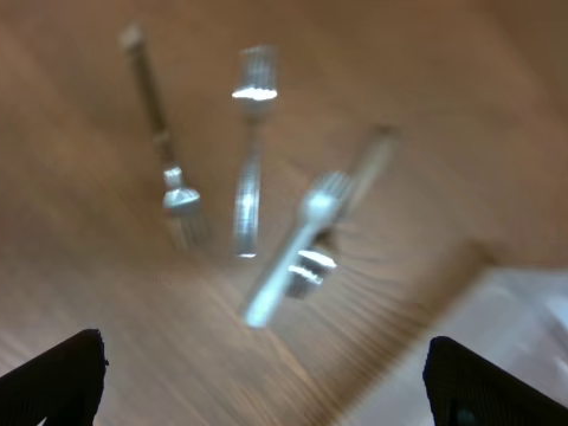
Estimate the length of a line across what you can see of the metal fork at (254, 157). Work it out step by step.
Real size ≈ 18.9 cm
Edges: (254, 47), (254, 255)
Apparent size = 255 − 47 = 208 px
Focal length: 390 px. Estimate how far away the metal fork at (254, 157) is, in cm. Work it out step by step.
Distance from the camera = focal length × real size / apparent size = 390 × 18.9 / 208 = 35.4 cm
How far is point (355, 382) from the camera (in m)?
0.363
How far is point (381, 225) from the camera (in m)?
0.368
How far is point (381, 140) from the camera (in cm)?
36.9
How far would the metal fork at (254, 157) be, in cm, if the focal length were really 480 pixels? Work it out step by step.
Distance from the camera = focal length × real size / apparent size = 480 × 18.9 / 208 = 43.6 cm
